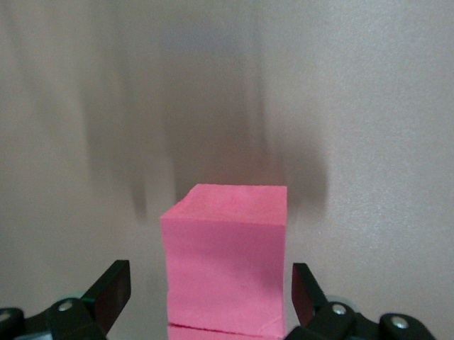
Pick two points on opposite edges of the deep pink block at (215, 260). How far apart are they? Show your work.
Real size ~ 5.7 cm
Opposite edges: (167, 260), (284, 261)
Size in pixels = sqrt((284 - 167)**2 + (261 - 260)**2) = 117 px
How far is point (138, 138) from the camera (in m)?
0.186
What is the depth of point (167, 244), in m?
0.133
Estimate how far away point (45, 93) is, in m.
0.194
